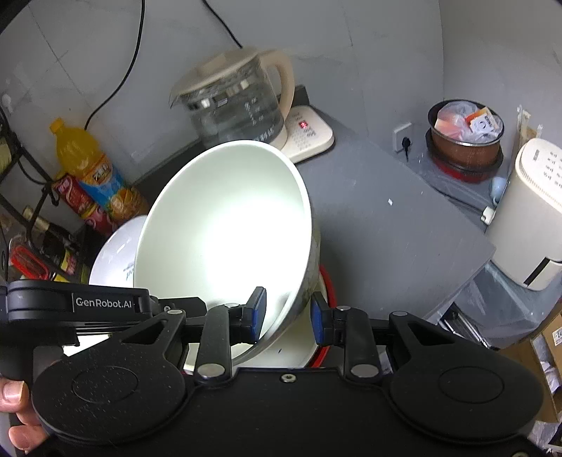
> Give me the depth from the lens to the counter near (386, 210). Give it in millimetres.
~324mm
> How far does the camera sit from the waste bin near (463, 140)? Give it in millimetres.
~506mm
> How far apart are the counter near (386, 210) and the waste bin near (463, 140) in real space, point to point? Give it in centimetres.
~40cm
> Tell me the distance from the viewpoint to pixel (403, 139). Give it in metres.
~0.77m
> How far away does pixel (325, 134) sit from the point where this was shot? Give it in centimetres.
~41cm
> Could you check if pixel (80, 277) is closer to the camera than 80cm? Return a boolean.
true
